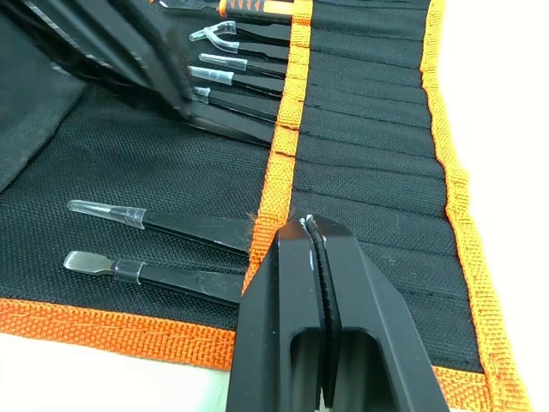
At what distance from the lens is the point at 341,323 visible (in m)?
0.058

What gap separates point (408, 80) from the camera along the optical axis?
0.509 ft

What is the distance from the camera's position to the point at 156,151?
12.5 cm

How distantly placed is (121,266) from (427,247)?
9.2 cm

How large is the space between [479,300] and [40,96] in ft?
0.557

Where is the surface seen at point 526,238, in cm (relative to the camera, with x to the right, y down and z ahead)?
(7.9, 1.1, 10.5)

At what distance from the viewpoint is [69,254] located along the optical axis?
102 mm

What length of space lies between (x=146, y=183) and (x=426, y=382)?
102 mm

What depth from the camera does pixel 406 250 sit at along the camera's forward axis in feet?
0.339

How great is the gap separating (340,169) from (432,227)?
36mm

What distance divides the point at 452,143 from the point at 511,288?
0.057m

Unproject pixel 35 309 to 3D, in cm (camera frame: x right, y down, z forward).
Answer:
(-6.6, 2.9, 9.3)

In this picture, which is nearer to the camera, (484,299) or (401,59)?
(484,299)

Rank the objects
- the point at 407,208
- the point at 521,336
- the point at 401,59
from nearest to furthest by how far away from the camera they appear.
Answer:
the point at 521,336, the point at 407,208, the point at 401,59

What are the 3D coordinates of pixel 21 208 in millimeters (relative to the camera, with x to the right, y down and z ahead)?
(-82, 2, 109)

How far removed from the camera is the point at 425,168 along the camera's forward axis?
0.122m

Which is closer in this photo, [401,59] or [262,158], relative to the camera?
[262,158]

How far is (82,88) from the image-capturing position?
0.457 ft

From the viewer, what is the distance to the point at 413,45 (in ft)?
0.541

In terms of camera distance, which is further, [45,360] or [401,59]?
[401,59]

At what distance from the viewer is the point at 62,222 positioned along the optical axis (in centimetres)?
10.8

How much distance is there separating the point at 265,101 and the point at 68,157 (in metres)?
0.077

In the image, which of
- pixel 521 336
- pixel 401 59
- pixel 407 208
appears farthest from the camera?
pixel 401 59
